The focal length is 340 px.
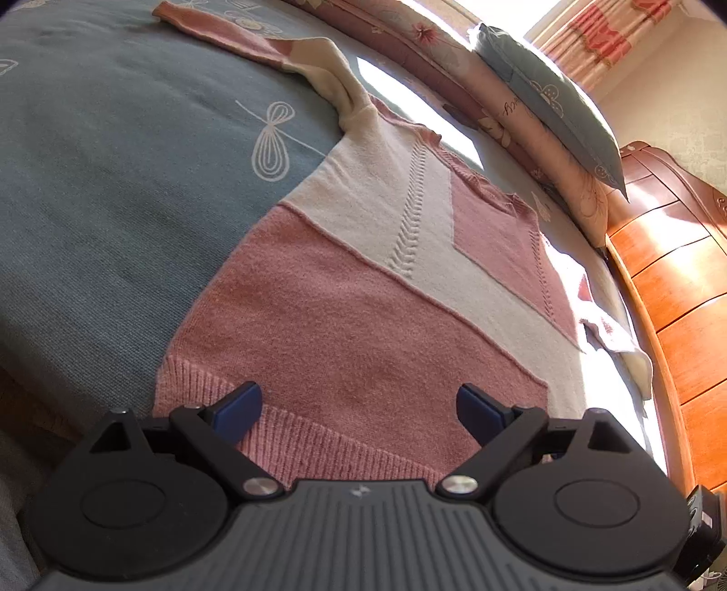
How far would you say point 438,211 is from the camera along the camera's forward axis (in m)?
0.358

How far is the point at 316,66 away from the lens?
36.2 cm

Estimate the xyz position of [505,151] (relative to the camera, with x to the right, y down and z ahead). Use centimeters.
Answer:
(44.8, -48.1, 90.3)

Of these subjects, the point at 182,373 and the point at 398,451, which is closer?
the point at 182,373

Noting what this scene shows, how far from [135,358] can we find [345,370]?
11.2 cm

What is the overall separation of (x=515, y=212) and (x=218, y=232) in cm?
49.3

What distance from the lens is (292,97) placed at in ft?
1.071

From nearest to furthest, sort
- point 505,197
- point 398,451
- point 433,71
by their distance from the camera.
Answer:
point 398,451 < point 505,197 < point 433,71

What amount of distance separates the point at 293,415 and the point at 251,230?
112 mm

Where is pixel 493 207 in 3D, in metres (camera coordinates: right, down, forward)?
(0.204, -0.153, 0.480)

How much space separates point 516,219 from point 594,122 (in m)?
0.700

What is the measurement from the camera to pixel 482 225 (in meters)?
0.417

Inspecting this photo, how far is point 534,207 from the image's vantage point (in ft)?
2.218

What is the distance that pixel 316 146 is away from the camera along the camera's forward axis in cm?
29.7

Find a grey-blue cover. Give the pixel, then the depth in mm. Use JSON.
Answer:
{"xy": [91, 159], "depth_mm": 157}

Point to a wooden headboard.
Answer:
(672,282)

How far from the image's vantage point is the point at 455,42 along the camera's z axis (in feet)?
2.396

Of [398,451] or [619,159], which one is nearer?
[398,451]

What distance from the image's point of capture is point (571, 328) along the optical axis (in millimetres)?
413
